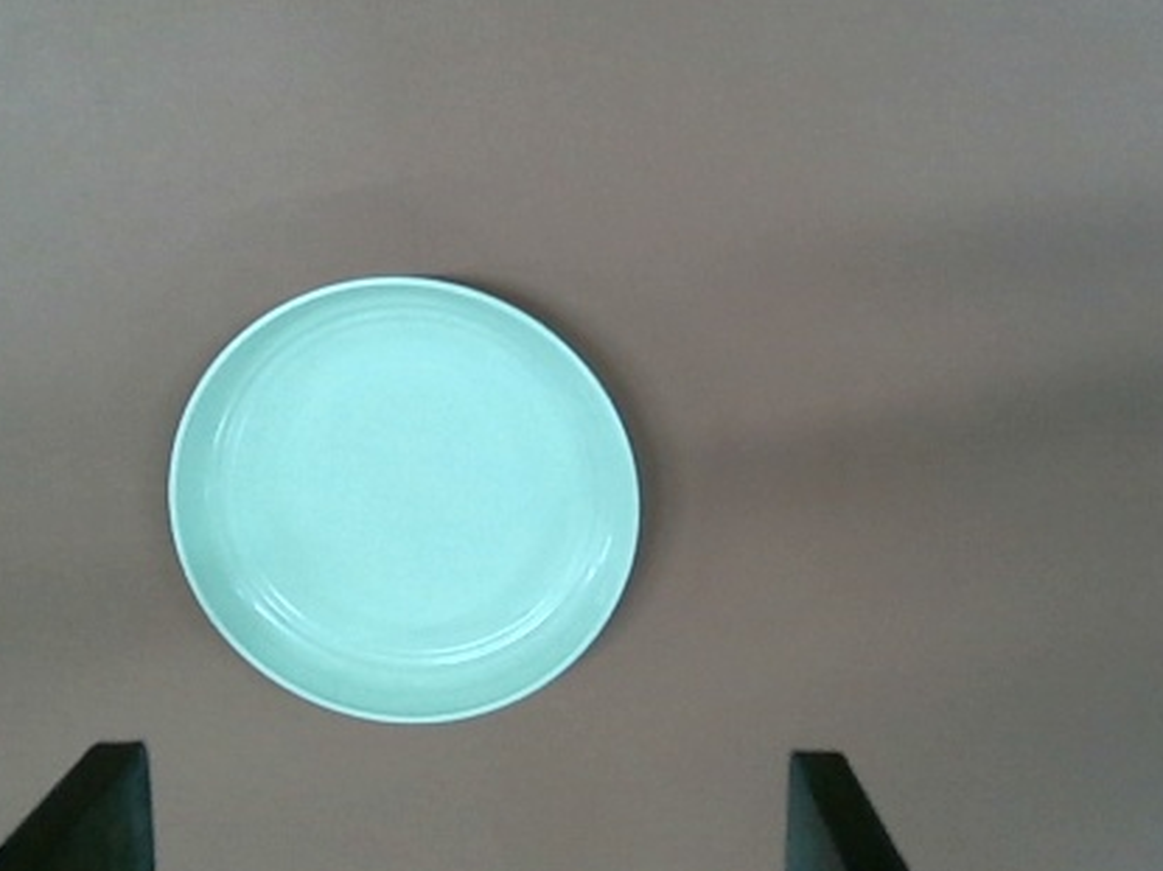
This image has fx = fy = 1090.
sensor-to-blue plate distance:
47.5 centimeters
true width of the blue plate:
19.8 centimeters
